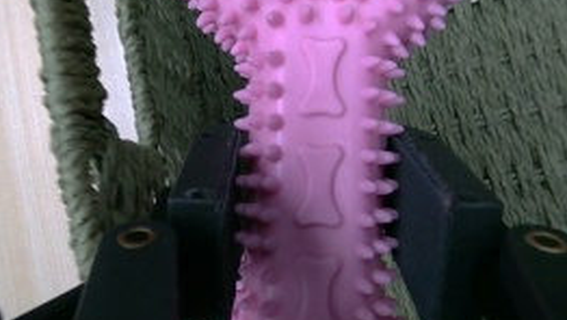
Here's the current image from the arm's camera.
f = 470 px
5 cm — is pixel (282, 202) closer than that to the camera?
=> nope
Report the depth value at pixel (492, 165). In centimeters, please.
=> 19.8 cm
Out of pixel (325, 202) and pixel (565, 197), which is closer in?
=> pixel (325, 202)
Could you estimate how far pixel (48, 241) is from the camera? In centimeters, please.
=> 22.7 cm
